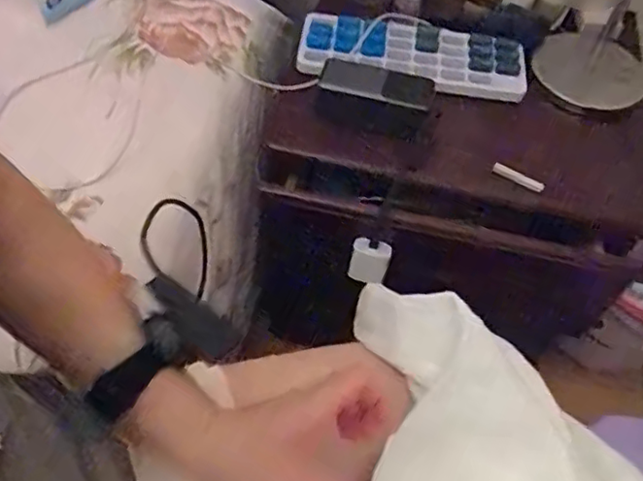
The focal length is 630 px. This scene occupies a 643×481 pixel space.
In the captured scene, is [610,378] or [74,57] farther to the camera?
[610,378]

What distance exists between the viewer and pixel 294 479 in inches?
15.96

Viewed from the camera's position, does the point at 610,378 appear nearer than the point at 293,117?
No

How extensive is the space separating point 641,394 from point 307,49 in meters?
0.82

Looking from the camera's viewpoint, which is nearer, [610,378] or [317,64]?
[317,64]

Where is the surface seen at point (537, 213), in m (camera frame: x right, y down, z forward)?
(0.246, -0.030, 0.710)

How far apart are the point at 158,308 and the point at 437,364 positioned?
22.5 cm

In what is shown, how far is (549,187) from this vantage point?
70.7 cm

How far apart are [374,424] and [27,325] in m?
0.23

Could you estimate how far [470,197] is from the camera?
0.71 meters

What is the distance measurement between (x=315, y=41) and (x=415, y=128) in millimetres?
204

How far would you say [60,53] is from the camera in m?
0.77

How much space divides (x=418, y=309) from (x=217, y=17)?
19.09 inches

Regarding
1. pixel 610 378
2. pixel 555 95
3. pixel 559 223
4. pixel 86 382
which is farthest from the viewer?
pixel 610 378

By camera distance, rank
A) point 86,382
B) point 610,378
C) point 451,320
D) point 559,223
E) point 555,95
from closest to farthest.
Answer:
point 86,382, point 451,320, point 559,223, point 555,95, point 610,378

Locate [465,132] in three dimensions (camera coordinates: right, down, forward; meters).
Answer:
(0.167, -0.125, 0.724)

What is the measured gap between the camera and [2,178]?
0.39 m

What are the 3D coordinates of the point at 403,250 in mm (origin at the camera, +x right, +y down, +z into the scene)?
(95, 12, 725)

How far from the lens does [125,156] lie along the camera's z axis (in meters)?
0.67

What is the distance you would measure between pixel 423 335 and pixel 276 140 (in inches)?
13.27

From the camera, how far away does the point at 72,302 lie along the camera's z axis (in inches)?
15.95

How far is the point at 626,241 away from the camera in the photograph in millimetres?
691

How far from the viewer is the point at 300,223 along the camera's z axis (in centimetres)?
74.1
